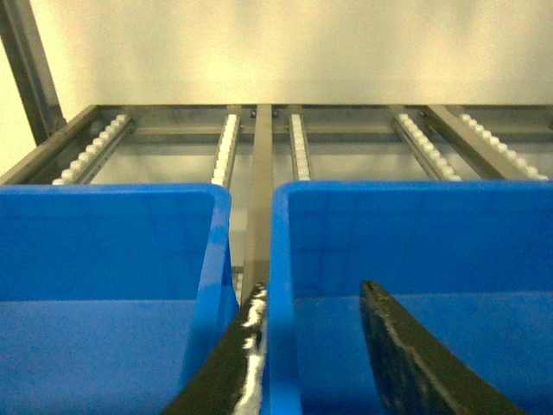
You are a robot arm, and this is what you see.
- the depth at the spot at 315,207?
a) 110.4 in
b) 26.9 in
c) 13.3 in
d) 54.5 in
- c)
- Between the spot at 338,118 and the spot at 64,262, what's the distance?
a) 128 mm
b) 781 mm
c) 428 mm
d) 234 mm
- b)
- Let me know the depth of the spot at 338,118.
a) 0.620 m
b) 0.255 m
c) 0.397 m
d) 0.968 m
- d)
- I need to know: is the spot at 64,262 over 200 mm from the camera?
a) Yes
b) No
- a)
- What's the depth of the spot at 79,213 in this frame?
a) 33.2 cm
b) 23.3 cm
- a)
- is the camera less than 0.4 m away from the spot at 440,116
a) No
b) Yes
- a)
